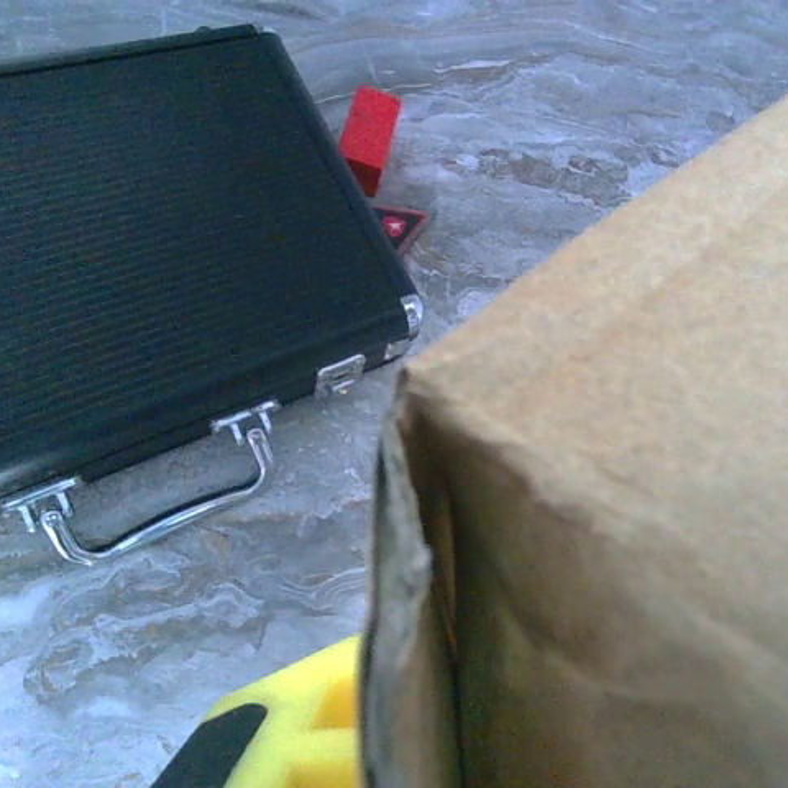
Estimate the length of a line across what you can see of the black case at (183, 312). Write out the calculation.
Actual size ~ 25.8 cm
Opposite edges: (183, 36), (183, 522)
Size in pixels = 522 - 36 = 486 px
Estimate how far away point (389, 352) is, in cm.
35.0
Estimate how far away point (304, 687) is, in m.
0.068
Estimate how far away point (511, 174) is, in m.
0.462
